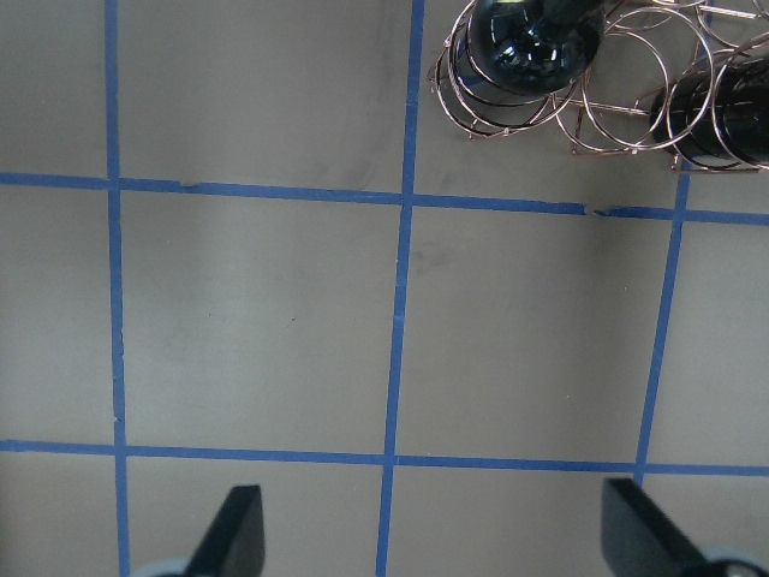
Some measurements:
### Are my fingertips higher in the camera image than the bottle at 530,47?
no

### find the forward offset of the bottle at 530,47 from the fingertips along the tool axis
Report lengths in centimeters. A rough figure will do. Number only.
14

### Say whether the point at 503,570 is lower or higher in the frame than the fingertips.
lower

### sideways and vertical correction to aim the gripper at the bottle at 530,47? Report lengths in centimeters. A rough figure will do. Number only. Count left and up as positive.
(-6, 17)

